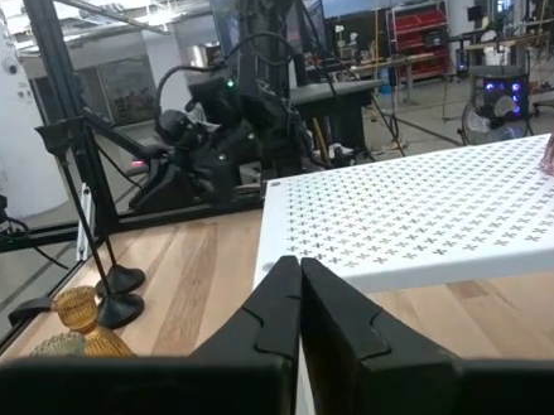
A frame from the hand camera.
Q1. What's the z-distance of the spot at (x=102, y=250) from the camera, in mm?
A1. Approximately 717 millimetres

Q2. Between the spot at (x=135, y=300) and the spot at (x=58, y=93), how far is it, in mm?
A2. Approximately 427 millimetres

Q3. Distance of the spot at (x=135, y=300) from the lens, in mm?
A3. Approximately 513 millimetres

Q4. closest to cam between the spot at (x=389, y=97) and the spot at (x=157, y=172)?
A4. The spot at (x=157, y=172)

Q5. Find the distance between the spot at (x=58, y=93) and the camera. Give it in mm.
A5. Approximately 705 millimetres

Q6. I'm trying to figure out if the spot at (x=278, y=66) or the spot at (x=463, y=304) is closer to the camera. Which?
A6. The spot at (x=463, y=304)

